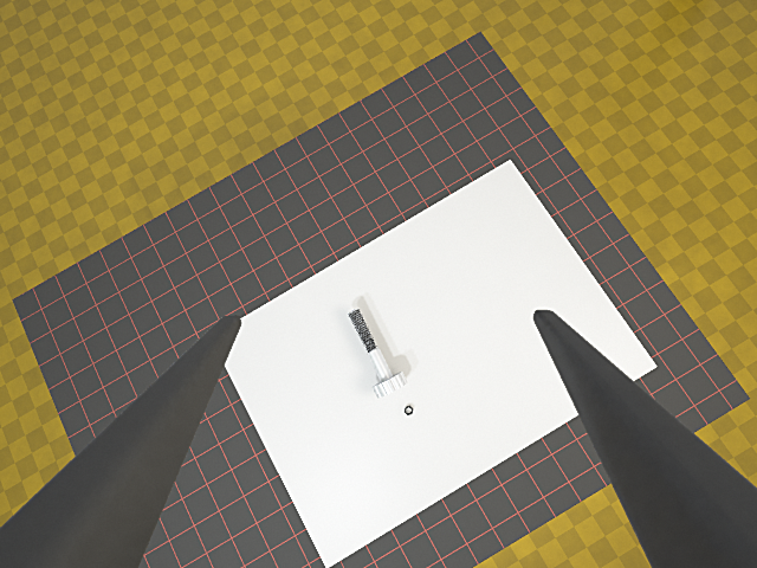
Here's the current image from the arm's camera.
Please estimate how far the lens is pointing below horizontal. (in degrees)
81°
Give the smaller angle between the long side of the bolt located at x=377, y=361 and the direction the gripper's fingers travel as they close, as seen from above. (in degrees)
64°
